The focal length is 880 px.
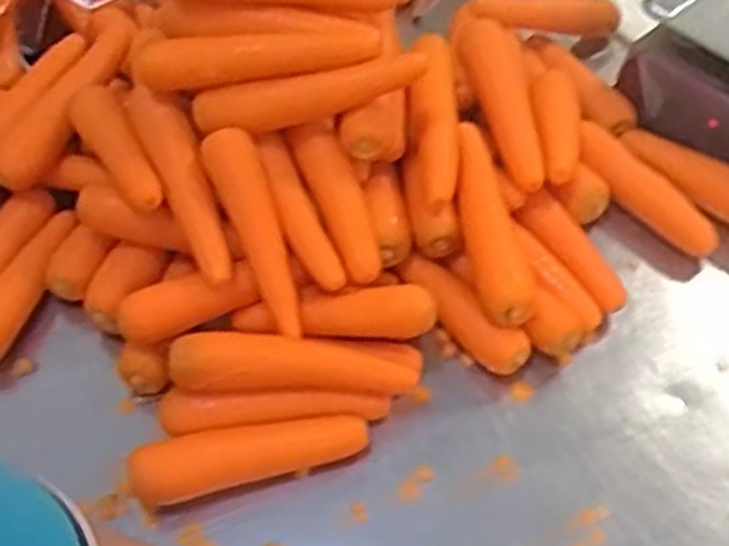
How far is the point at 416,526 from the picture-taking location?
64.2 cm

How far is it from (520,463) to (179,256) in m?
0.337

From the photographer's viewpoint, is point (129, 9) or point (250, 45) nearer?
point (250, 45)

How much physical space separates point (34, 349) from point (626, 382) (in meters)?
0.499

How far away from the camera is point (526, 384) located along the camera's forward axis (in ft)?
2.348

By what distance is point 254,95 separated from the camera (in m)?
0.713

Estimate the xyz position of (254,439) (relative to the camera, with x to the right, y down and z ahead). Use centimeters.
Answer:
(-8.1, 12.4, 65.3)

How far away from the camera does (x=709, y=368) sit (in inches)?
28.49

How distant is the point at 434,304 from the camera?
67.5 cm

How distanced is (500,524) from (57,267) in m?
0.431

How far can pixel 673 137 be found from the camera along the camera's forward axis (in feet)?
2.787

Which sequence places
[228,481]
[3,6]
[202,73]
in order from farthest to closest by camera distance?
[3,6] > [202,73] > [228,481]

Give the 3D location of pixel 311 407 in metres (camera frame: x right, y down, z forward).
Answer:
(-0.040, 0.103, 0.674)

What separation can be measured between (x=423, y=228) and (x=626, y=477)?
25.7 centimetres

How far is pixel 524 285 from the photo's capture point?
26.97 inches

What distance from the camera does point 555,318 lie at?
0.703 metres

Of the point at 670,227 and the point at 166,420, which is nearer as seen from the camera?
the point at 166,420

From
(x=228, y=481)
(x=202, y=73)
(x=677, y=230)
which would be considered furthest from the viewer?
(x=677, y=230)

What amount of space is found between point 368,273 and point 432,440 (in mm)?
141

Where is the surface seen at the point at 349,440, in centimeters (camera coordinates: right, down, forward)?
(-1.1, 12.7, 66.4)

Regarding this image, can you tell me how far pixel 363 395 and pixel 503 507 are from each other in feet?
0.444

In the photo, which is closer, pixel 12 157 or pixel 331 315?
pixel 331 315

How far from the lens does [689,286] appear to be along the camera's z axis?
77.1cm
